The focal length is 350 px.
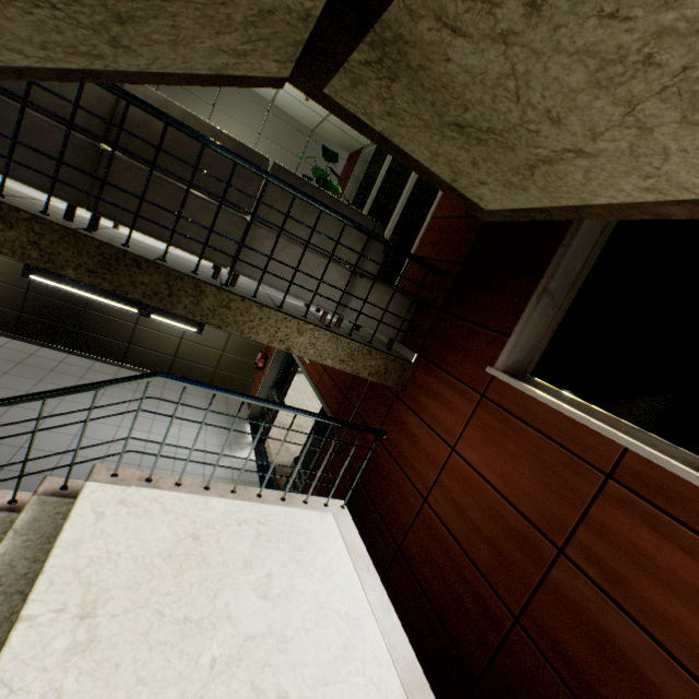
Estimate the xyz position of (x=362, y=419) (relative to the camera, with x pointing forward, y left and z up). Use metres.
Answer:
(4.15, -0.15, -0.84)

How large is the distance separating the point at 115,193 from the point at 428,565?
364cm

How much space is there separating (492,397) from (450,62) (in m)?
2.09

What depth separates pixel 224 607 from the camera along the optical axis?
225 cm

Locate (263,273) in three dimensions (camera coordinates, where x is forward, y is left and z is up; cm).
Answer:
(303, 74, 66)

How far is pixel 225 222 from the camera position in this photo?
2881mm

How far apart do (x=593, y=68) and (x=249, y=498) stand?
145 inches

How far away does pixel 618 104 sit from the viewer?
1422 mm

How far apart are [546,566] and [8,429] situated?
684 centimetres

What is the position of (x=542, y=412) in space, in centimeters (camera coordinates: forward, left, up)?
(230, -127, -41)

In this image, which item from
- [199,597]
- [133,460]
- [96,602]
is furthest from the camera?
[133,460]

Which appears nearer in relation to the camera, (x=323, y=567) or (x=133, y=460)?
(x=323, y=567)

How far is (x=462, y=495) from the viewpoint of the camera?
2.62 meters

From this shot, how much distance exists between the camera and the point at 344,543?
3.30 metres

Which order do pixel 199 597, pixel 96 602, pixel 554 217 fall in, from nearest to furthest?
pixel 96 602, pixel 199 597, pixel 554 217

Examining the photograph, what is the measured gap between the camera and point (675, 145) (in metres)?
1.49

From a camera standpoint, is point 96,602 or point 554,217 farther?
point 554,217

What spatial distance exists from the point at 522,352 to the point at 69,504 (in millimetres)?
3630

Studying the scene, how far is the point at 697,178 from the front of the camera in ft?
5.31

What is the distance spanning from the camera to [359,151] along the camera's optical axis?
25.6 ft

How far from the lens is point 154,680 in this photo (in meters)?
1.76

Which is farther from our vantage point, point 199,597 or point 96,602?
point 199,597

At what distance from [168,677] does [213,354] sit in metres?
7.66
